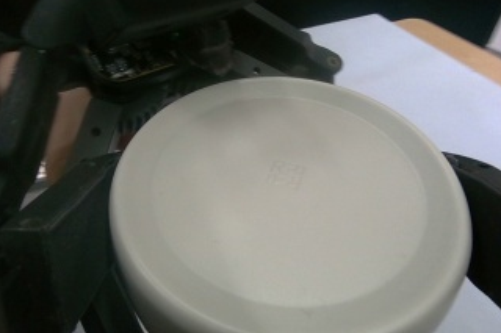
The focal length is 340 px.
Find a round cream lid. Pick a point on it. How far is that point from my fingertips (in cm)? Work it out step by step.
Where the fingertips would meet: pixel (273, 168), depth ≈ 11.2 cm
Round cream lid: pixel (291, 224), depth ≈ 6.9 cm
Ahead = object depth − fingertip depth = 6.9 − 11.2 = -4.3 cm
Right of the fingertips ≈ 0.0 cm
Down from the fingertips ≈ 0.9 cm
Total distance = √(ahead² + right² + down²) = √((-4.3)² + 0.0² + 0.9²) = 4.4 cm
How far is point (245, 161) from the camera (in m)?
0.080
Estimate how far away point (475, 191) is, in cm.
7.5
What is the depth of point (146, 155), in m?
0.078
